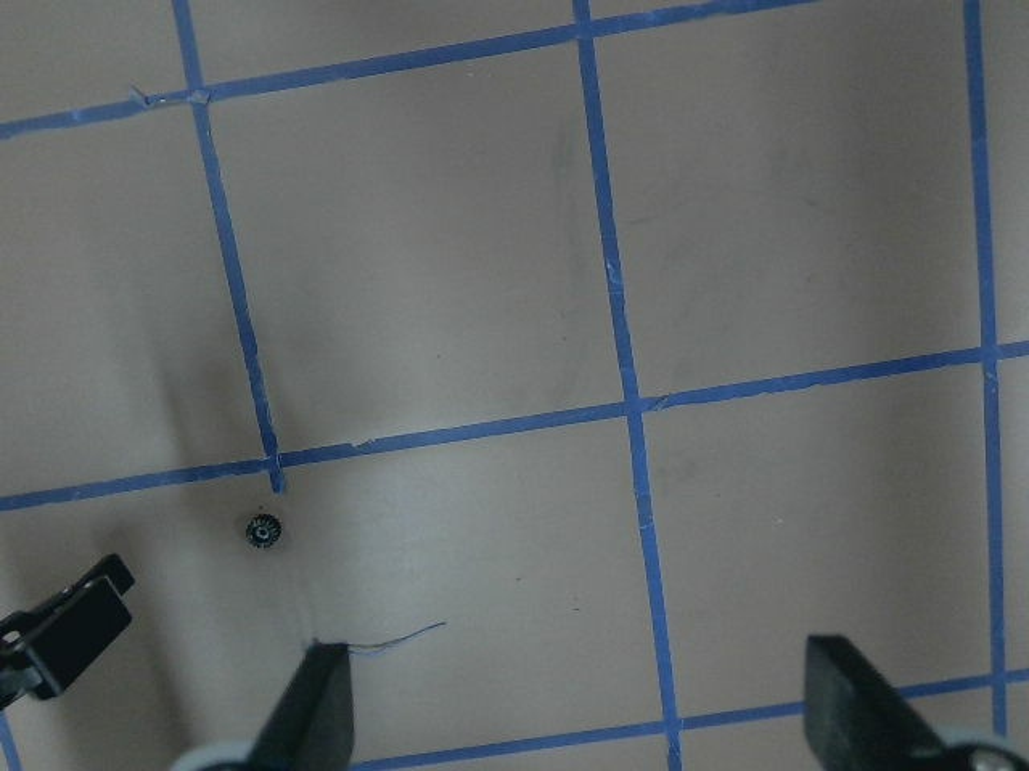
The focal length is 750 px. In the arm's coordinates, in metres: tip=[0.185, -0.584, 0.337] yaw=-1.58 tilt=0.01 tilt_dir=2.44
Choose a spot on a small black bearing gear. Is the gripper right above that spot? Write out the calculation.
Small black bearing gear: at (266, 529)
Where the gripper would land: (540, 411)
Gap right in the picture: about -0.190 m
Gap up in the picture: about -0.078 m
Picture right, in the arm's axes = (cos(yaw), sin(yaw)) = (cos(-1.58), sin(-1.58)) = (-0.009, -1.000)
Picture up, in the arm's axes = (-sin(yaw), cos(yaw)) = (1.000, -0.009)
Move = gap right * picture right + gap up * picture up = -0.190 * (-0.009, -1.000) + (-0.078) * (1.000, -0.009) = (-0.076, 0.191) m
New position = tip + move = (0.185, -0.584) + (-0.076, 0.191) = (0.109, -0.393) m
Length of the move = sqrt((-0.076)^2 + 0.191^2) = 0.206 m
Lined up (within 0.02 m)? 0.206 >= 0.02, so no
